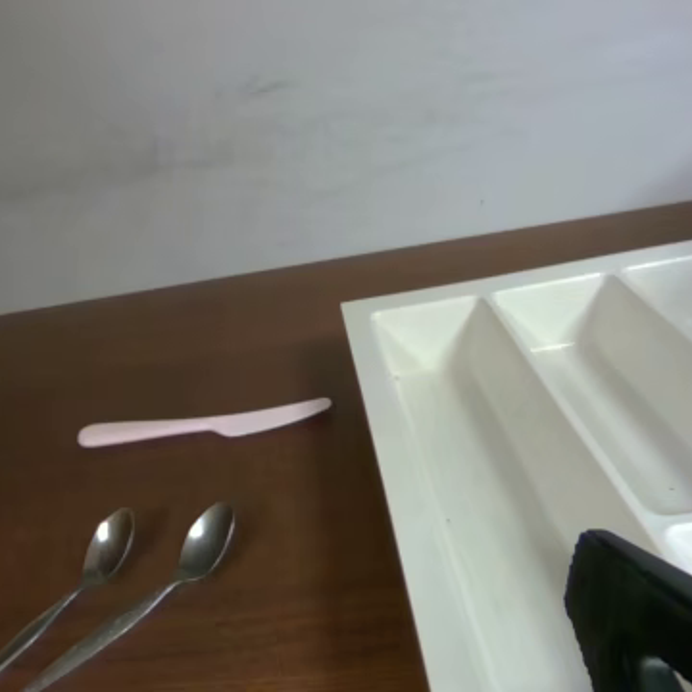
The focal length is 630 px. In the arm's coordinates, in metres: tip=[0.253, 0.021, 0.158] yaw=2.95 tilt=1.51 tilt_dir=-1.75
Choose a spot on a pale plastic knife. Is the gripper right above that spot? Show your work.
Pale plastic knife: pixel (206, 423)
Going straight down, the gripper lands: below the image
Offset right in the image ~ -0.080 m
Offset up in the image ~ 0.272 m
Image right, in the arm's axes = (cos(yaw), sin(yaw)) = (cos(2.95), sin(2.95)) = (-0.982, 0.190)
Image up, in the arm's axes = (-sin(yaw), cos(yaw)) = (-0.190, -0.982)
Move = offset right * image right + offset up * image up = -0.080 * (-0.982, 0.190) + 0.272 * (-0.190, -0.982) = (0.027, -0.282) m
Goal = tip + move = (0.253, 0.021) + (0.027, -0.282) = (0.280, -0.261) m
Distance to move = sqrt(0.027**2 + (-0.282)**2) = 0.283 m
Lined up (within 0.02 m)? 0.283 >= 0.02, so no
